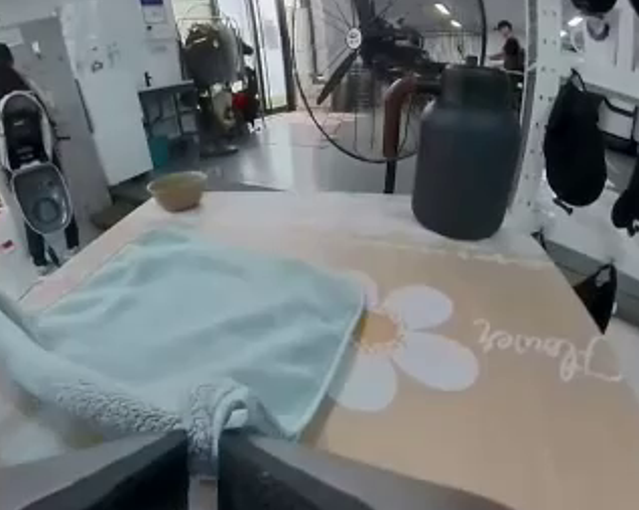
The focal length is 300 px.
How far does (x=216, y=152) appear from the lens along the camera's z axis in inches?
118.33

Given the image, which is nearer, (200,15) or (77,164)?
(77,164)

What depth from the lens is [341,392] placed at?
22.5 cm

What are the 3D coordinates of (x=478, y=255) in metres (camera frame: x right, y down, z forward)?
(0.209, -0.002, 0.411)

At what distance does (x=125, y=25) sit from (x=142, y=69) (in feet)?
1.64

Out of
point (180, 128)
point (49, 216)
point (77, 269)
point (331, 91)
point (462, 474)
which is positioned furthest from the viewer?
point (180, 128)

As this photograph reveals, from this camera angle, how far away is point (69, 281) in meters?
0.32

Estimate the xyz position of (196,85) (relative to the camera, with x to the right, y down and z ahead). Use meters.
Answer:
(-1.306, -2.048, 3.169)

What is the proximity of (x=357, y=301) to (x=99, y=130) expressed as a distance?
2866 mm

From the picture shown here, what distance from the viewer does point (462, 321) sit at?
0.996 ft

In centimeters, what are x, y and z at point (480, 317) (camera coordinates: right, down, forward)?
(16.4, 5.8, 31.0)

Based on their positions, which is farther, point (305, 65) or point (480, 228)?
point (305, 65)

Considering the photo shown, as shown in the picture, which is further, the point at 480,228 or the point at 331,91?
the point at 331,91

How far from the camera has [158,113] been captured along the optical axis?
2.85m

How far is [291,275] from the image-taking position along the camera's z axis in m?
0.33

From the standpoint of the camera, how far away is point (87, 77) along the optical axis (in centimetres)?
191.3

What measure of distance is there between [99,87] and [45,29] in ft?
2.29

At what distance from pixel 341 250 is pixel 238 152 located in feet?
9.63

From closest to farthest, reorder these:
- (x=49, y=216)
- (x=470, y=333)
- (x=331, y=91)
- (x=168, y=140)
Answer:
(x=470, y=333)
(x=331, y=91)
(x=49, y=216)
(x=168, y=140)

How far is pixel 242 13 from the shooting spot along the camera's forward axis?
4.01 m

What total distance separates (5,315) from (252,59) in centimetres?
503.8

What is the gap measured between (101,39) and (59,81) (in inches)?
26.77

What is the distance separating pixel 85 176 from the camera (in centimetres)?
211.0
